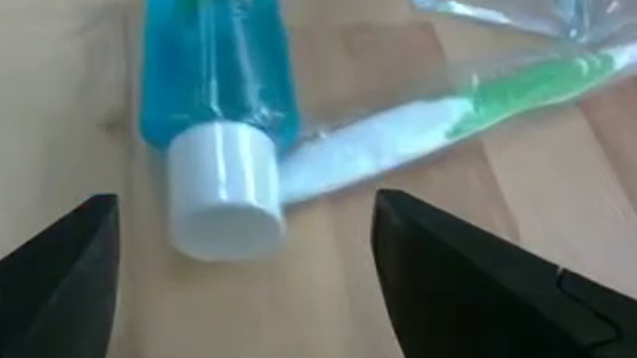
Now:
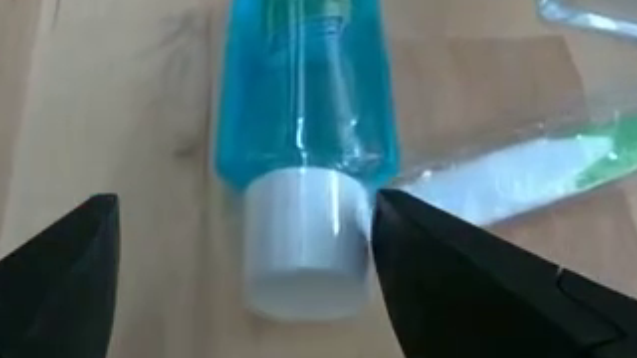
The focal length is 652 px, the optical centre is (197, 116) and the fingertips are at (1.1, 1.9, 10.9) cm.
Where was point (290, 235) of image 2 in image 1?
[210, 178]
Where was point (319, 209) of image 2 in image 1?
[234, 156]
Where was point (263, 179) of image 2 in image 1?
[183, 135]
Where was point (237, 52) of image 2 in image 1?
[155, 32]
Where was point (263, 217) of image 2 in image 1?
[185, 166]
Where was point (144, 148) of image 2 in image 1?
[72, 122]
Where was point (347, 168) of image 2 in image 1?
[257, 122]
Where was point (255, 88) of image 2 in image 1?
[172, 60]
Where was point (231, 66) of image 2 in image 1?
[150, 43]
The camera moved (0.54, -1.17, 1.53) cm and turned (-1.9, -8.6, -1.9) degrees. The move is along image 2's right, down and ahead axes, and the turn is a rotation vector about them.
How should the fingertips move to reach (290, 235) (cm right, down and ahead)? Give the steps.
In image 1: (210, 178)
Lens distortion: small
Corrected for the turn = (210, 178) rotated by (1.9, 8.6, 1.9) degrees = (307, 159)
Parallax in y = 159 - 235 = -76 px
Pixels from centre = 159 - 116 = 43 px
Depth = (focal length * move down - pixels from centre * move ahead) / parallax = (652 * (-1.17) - 43 * 1.53) / (-76) = (-762.84 - 65.79) / (-76) = -828.63 / (-76) = 10.9 cm
Right of the camera = (x - centre x) * depth / focal length = (290 - 197) * 10.9 / 652 = 1.6 cm
Down from the camera = (y - centre y) * depth / focal length = (235 - 116) * 10.9 / 652 = 2.0 cm
From the fingertips = (right, down, depth) - fingertips = (1.6, 2.0, 10.9) - (1.1, 1.9, 10.9) = (0.5, 0.1, 0.0) cm
Would closing now pinch that exact spot? yes
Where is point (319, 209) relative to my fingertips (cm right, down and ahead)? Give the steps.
In image 1: (234, 156)
Lens distortion: small
Corrected for the turn = (234, 156) rotated by (1.9, 8.6, 1.9) degrees = (333, 138)
Parallax in y = 138 - 209 = -71 px
Pixels from centre = 138 - 116 = 22 px
Depth = (focal length * move down - pixels from centre * move ahead) / parallax = (652 * (-1.17) - 22 * 1.53) / (-71) = (-762.84 - 33.66) / (-71) = -796.5 / (-71) = 11.2 cm
Right of the camera = (x - centre x) * depth / focal length = (319 - 197) * 11.2 / 652 = 2.1 cm
Down from the camera = (y - centre y) * depth / focal length = (209 - 116) * 11.2 / 652 = 1.6 cm
From the fingertips = (right, down, depth) - fingertips = (2.1, 1.6, 11.2) - (1.1, 1.9, 10.9) = (1.0, -0.3, 0.3) cm
Would closing now pinch that exact spot? yes
